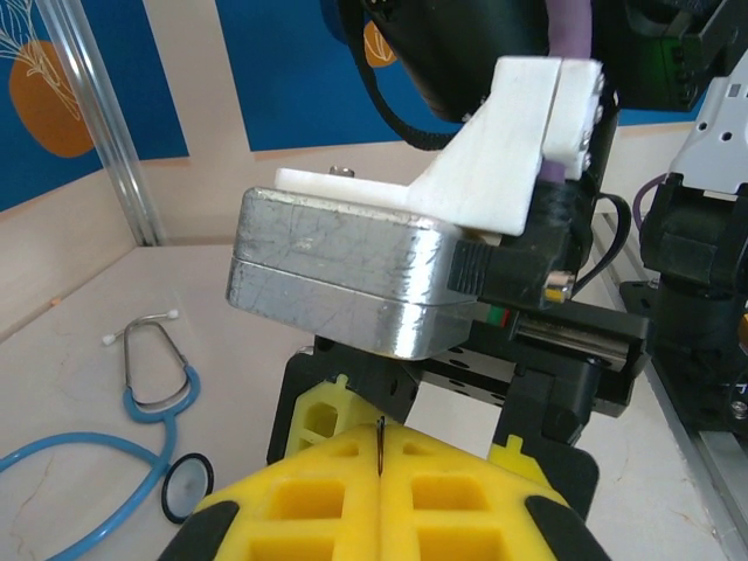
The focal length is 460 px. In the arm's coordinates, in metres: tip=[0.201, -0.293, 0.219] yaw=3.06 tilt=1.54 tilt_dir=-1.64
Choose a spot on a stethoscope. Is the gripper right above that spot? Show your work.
Stethoscope: pixel (168, 413)
Spot straight below the gripper: (382, 450)
Error right in the image ≈ -0.213 m
Error up in the image ≈ 0.232 m
Image right, in the arm's axes = (cos(yaw), sin(yaw)) = (cos(3.06), sin(3.06)) = (-0.997, 0.082)
Image up, in the arm's axes = (-sin(yaw), cos(yaw)) = (-0.082, -0.997)
Move = error right · image right + error up · image up = -0.213 · (-0.997, 0.082) + 0.232 · (-0.082, -0.997) = (0.193, -0.249) m
Target = tip + move = (0.201, -0.293) + (0.193, -0.249) = (0.394, -0.542) m
Length of the move = √(0.193² + (-0.249)²) = 0.315 m
Lined up (within 0.02 m)? 0.315 ≥ 0.02, so no
